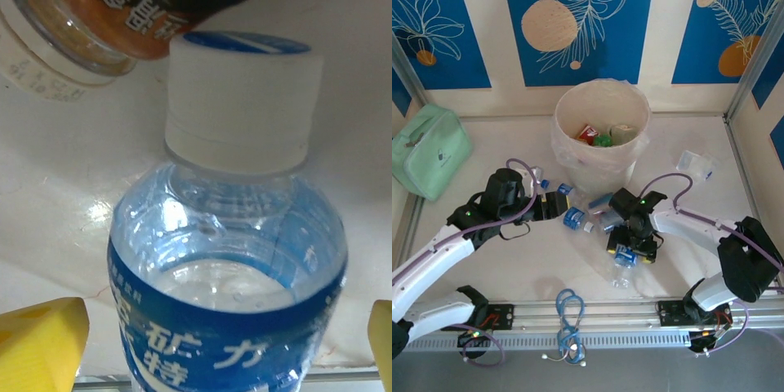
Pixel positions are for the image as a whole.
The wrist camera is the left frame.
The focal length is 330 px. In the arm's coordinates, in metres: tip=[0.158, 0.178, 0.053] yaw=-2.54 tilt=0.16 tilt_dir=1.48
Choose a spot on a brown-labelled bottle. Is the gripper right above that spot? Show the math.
Brown-labelled bottle: at (87, 28)
Where the gripper would land: (240, 225)
Error right in the image ~ -0.027 m
Error up in the image ~ 0.073 m
Image right, in the arm's axes = (cos(yaw), sin(yaw)) = (cos(-2.54), sin(-2.54)) = (-0.824, -0.566)
Image up, in the arm's axes = (-sin(yaw), cos(yaw)) = (0.566, -0.824)
Move = error right * image right + error up * image up = -0.027 * (-0.824, -0.566) + 0.073 * (0.566, -0.824) = (0.064, -0.045) m
New position = tip + move = (0.158, 0.178) + (0.064, -0.045) = (0.222, 0.133) m
Length of the move = sqrt(0.064**2 + (-0.045)**2) = 0.078 m
Lined up (within 0.02 m)? 0.078 >= 0.02, so no
